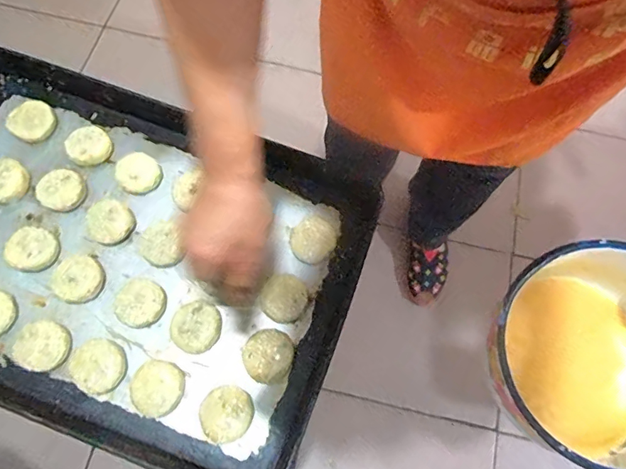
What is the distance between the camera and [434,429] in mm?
1051

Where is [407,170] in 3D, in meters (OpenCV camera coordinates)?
(0.220, -0.149, 1.083)

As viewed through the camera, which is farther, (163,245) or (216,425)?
(163,245)

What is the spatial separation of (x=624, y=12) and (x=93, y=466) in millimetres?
1100

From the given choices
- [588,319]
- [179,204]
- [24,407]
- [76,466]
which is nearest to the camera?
[588,319]

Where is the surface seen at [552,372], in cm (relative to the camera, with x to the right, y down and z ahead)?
(19.5, 11.2, 38.4)

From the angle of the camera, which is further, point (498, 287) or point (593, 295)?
point (498, 287)

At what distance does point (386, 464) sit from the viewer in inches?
40.56

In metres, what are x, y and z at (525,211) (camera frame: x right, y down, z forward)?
(0.532, -0.057, 1.166)

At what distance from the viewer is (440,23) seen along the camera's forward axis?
44.1 centimetres

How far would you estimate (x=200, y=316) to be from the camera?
0.57m

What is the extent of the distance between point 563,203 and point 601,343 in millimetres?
850

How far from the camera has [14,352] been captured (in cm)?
54.0

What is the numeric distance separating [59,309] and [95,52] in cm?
95.7

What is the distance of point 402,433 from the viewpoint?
3.459 ft

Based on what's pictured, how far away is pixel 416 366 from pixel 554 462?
41.8cm

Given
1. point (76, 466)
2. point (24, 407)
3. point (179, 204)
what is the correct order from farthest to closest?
point (76, 466), point (179, 204), point (24, 407)

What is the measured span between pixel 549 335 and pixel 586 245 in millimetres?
102

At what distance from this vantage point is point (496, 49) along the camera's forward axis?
439 millimetres

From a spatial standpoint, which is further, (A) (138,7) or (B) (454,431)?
(A) (138,7)

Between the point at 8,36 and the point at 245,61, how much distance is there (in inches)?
54.15

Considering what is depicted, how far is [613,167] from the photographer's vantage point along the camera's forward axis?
1102 mm

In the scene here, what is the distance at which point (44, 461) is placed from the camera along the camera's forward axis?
3.078 ft
